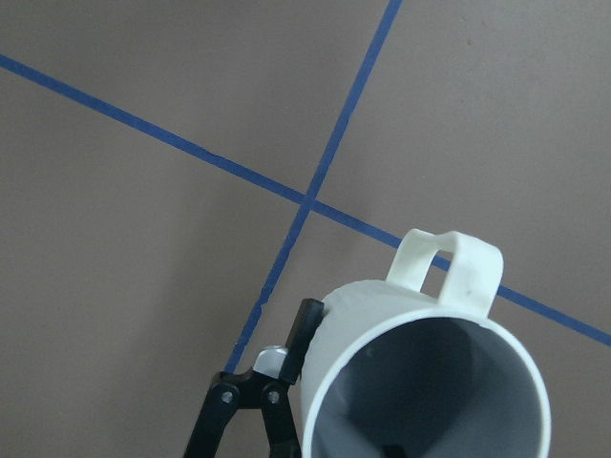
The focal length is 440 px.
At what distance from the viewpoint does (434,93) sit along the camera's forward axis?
39.2cm

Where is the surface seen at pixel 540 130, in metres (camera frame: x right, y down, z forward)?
(0.211, -0.091, 0.398)

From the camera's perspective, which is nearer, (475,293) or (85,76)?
(475,293)

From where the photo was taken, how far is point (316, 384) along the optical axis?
0.170 metres

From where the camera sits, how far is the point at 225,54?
0.383 m

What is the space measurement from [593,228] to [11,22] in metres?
0.544

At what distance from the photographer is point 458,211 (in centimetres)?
40.1

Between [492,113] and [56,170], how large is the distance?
0.386 metres

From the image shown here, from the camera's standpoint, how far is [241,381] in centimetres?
20.7

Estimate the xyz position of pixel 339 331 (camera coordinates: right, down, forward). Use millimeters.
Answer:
(14, 42, 187)

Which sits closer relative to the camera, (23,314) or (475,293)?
(475,293)

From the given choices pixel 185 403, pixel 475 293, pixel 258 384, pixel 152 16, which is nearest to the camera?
pixel 475 293

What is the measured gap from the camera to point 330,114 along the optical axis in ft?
1.280

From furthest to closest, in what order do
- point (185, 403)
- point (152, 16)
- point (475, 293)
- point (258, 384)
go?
point (185, 403), point (152, 16), point (258, 384), point (475, 293)

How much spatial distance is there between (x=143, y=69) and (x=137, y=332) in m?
0.231

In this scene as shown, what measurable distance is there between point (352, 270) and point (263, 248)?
0.273 feet

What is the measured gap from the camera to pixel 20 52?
0.377m

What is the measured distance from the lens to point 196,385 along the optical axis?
1.328 feet

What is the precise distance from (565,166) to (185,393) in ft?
1.319

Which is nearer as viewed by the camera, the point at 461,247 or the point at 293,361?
the point at 461,247

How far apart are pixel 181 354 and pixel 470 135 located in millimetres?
325

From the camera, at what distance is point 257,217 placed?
0.395m

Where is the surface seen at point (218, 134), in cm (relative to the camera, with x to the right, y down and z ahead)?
(-7.7, -8.5, 38.8)
